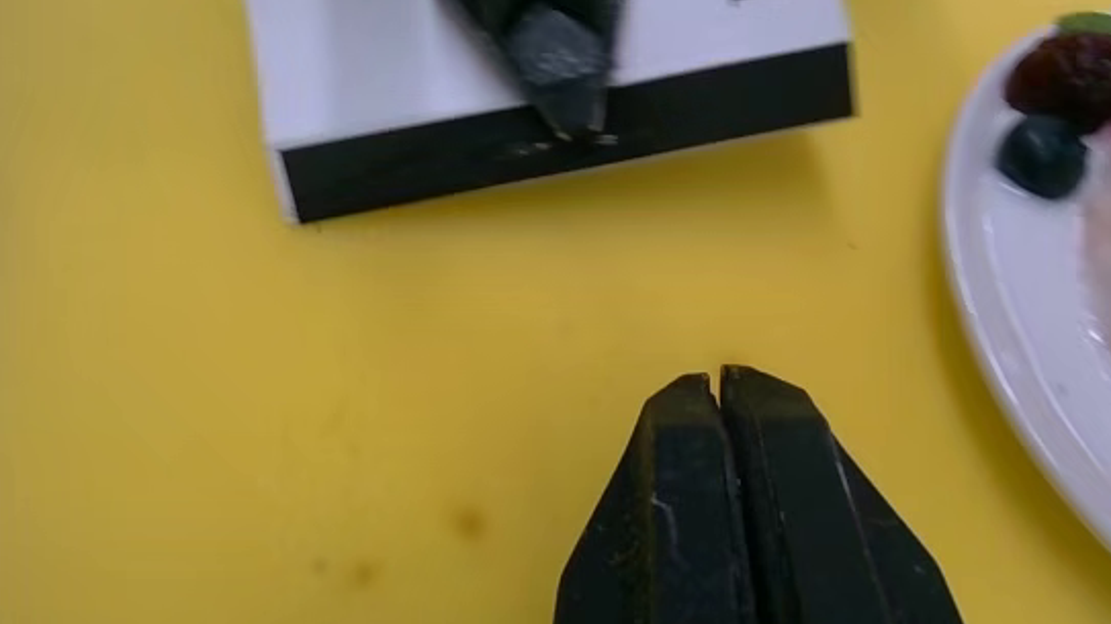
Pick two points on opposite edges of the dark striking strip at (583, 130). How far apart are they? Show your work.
Physical span ≈ 8.3 cm
Edge pixels: (290, 187), (849, 79)
Span in the image = √((849 − 290)² + (187 − 79)²) = 569 px
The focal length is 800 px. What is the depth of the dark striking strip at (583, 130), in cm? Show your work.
Distance = focal length × physical span ÷ span in the image = 800 × 8.3 ÷ 569 = 11.7 cm
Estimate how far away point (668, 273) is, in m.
0.120
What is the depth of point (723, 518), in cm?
6.8
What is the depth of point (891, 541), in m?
0.070
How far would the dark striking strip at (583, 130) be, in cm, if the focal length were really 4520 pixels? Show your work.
Distance = focal length × physical span ÷ span in the image = 4520 × 8.3 ÷ 569 = 65.9 cm
